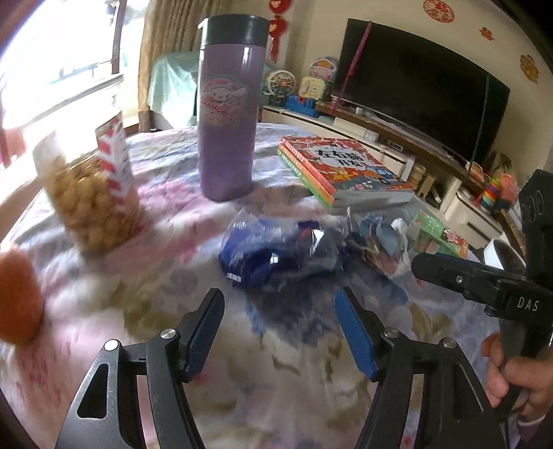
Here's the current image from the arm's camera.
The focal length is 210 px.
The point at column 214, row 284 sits 13.8 centimetres from the camera.
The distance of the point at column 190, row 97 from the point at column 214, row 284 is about 146.4 centimetres.
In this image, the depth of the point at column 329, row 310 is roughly 13.5 centimetres.
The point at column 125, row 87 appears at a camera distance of 114.8 centimetres.
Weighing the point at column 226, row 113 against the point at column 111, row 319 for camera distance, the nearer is the point at column 111, row 319.
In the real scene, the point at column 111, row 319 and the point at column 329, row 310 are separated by 14.5 centimetres, point to point.
